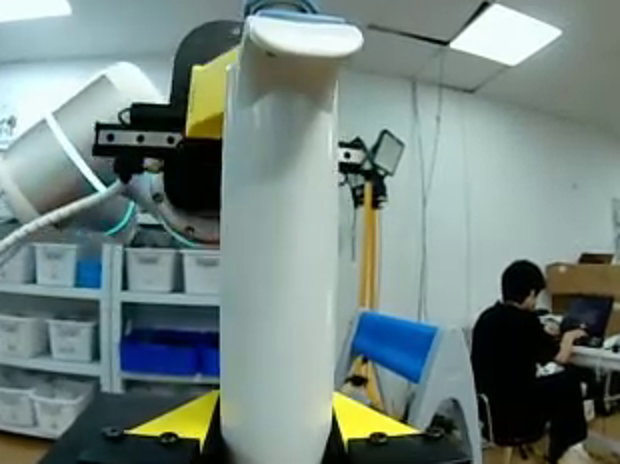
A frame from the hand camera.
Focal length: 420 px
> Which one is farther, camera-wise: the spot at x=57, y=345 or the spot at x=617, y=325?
spot at x=617, y=325
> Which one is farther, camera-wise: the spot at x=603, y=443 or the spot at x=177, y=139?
spot at x=603, y=443
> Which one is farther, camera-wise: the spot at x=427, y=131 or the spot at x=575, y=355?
spot at x=427, y=131
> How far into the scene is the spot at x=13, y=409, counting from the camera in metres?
1.78
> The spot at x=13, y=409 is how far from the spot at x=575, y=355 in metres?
2.95
